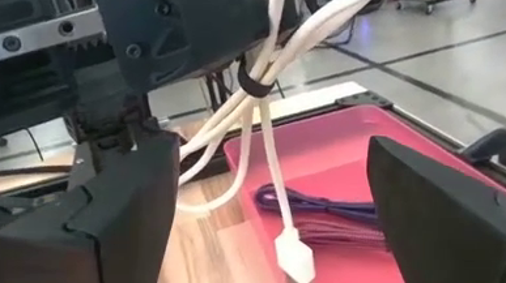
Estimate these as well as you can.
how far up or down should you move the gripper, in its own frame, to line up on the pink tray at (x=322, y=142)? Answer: Down by 0.197 m
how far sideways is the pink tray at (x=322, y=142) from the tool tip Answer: Right by 0.094 m
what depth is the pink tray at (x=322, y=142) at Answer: 0.515 m
